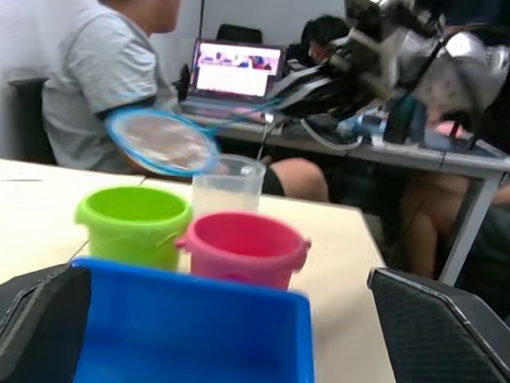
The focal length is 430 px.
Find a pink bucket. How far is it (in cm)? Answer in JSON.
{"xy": [267, 260], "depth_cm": 36.0}
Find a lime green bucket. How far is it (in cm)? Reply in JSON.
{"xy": [133, 224], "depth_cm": 39.2}
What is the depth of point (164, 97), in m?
1.055
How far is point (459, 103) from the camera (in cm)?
38.8
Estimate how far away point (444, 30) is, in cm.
37.1
